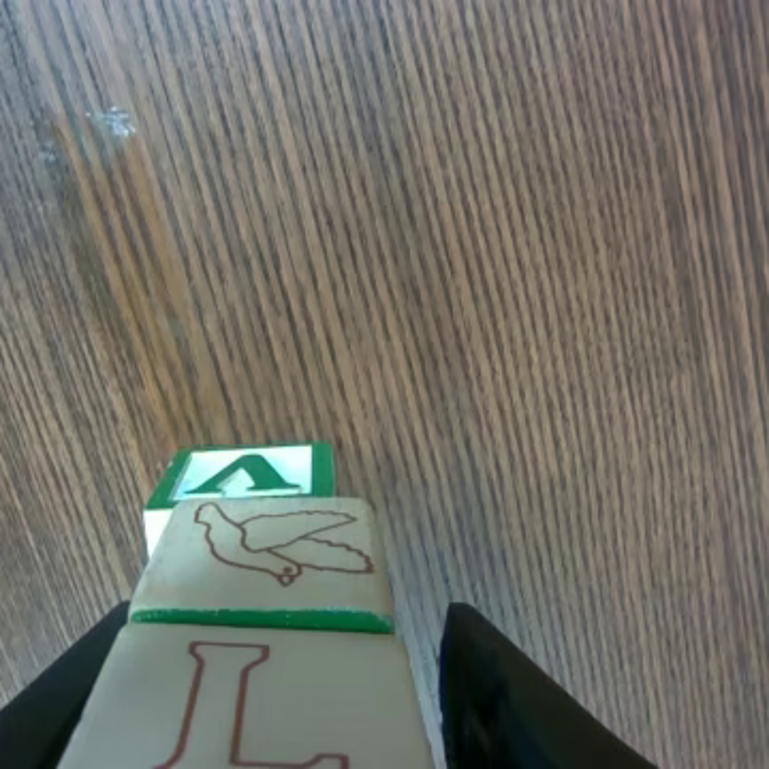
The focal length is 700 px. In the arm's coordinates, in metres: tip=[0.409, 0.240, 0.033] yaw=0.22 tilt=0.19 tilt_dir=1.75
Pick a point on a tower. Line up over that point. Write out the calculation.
Tower: at (263, 639)
Where the gripper would land: (295, 508)
Offset right in the picture ≈ -0.003 m
Offset up in the picture ≈ 0.010 m, ignoring height (the point only appears below the landing spot because of the viewpoint)
Picture right, in the arm's axes = (cos(yaw), sin(yaw)) = (cos(0.22), sin(0.22)) = (0.976, 0.218)
Picture up, in the arm's axes = (-sin(yaw), cos(yaw)) = (-0.218, 0.976)
Move = offset right × picture right + offset up × picture up = -0.003 × (0.976, 0.218) + 0.010 × (-0.218, 0.976) = (-0.005, 0.009) m
Target = tip + move = (0.409, 0.240) + (-0.005, 0.009) = (0.404, 0.249) m
Length of the move = √((-0.005)² + 0.009²) = 0.010 m
Lined up already (within 0.02 m)? 0.010 < 0.02, so yes
